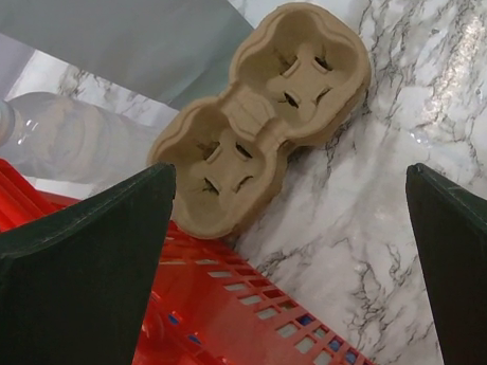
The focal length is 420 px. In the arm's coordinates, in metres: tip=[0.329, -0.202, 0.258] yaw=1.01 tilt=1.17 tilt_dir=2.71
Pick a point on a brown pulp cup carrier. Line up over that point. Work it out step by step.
Brown pulp cup carrier: at (300, 70)
Going straight down, the gripper lands at: (377, 214)
Gap right in the image ~ -0.061 m
Gap up in the image ~ 0.131 m
Image right, in the arm's axes = (cos(yaw), sin(yaw)) = (cos(1.01), sin(1.01)) = (0.532, 0.847)
Image up, in the arm's axes = (-sin(yaw), cos(yaw)) = (-0.847, 0.532)
Move = gap right * image right + gap up * image up = -0.061 * (0.532, 0.847) + 0.131 * (-0.847, 0.532) = (-0.143, 0.018) m
Target = tip + move = (0.329, -0.202) + (-0.143, 0.018) = (0.186, -0.184) m
Distance to move = sqrt((-0.143)**2 + 0.018**2) = 0.144 m
Already lined up (within 0.02 m)? 0.144 >= 0.02, so no
